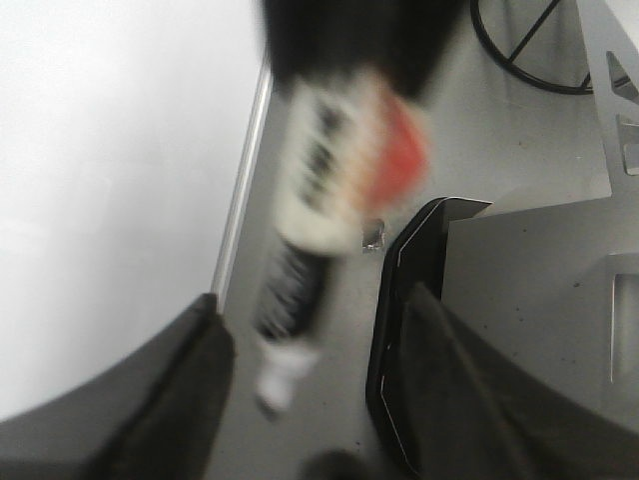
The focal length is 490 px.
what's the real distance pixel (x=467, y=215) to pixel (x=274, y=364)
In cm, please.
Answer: 89.2 centimeters
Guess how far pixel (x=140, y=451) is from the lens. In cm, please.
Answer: 6.7 centimeters
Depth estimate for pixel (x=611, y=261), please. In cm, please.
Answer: 48.7 centimeters
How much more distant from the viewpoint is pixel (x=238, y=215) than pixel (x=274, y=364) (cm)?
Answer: 28.4 centimeters
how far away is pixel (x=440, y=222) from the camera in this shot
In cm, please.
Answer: 94.8 centimeters
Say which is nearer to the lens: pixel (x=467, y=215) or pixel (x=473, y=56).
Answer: Pixel (x=467, y=215)
